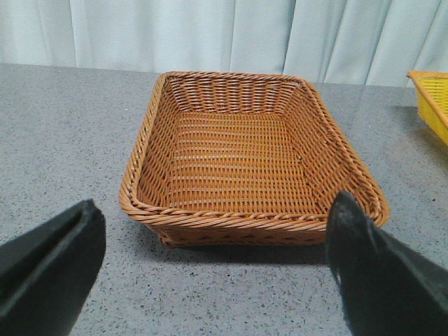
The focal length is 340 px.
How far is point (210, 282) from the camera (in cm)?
30.7
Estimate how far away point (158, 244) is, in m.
0.338
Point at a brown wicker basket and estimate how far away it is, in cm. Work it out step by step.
Pixel: (143, 150)
Opposite edges: (130, 159), (358, 157)
Apparent size = sqrt((358 - 130)^2 + (159 - 157)^2) = 228 px
Physical size: about 24.3 cm
Depth = focal length * physical size / apparent size = 340 * 24.3 / 228 = 36.2 cm
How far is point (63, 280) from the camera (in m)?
0.079
